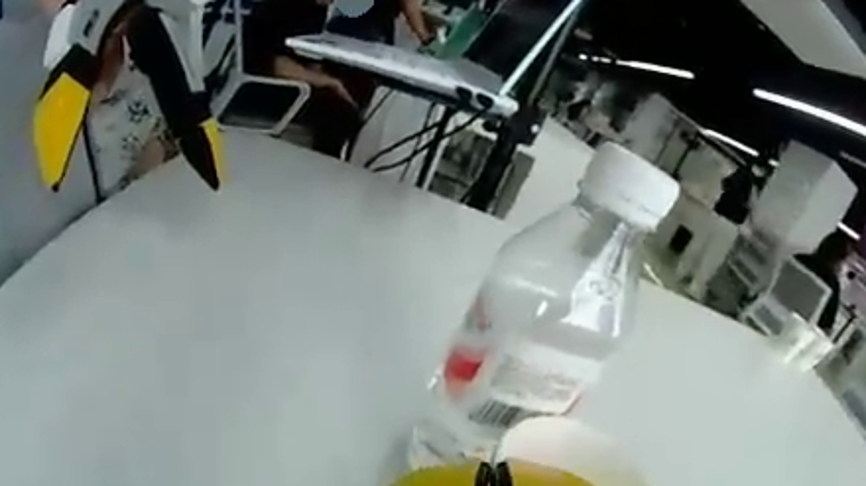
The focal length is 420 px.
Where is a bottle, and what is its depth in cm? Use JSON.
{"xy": [550, 315], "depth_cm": 13.7}
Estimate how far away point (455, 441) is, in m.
0.168
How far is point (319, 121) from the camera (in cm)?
147.5
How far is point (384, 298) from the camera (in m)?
0.307
